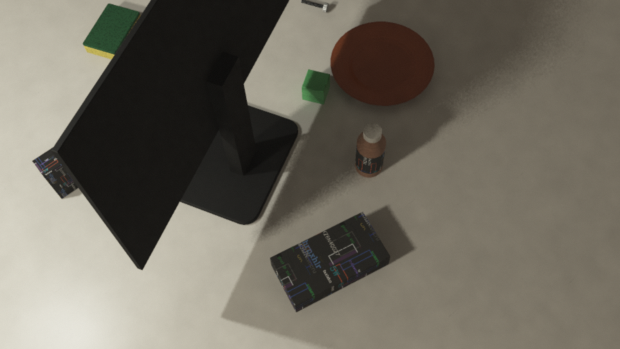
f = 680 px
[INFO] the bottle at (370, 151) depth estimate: 1107 mm
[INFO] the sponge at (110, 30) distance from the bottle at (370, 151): 580 mm
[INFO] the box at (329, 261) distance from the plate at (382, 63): 425 mm
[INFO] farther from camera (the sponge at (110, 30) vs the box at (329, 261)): the sponge
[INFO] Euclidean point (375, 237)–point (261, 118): 314 mm
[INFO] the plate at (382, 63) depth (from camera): 1291 mm
